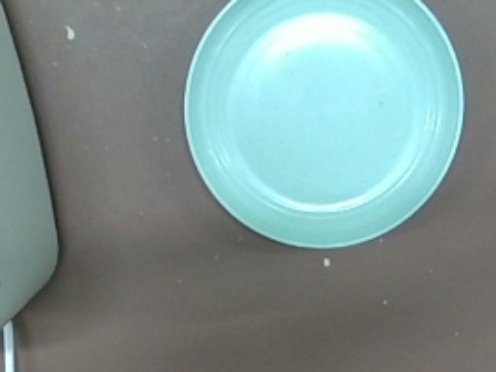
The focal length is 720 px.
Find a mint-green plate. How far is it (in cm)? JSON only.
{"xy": [327, 83], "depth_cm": 51.9}
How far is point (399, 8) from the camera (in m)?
0.49
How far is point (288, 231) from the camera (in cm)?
54.0
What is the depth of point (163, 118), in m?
0.53
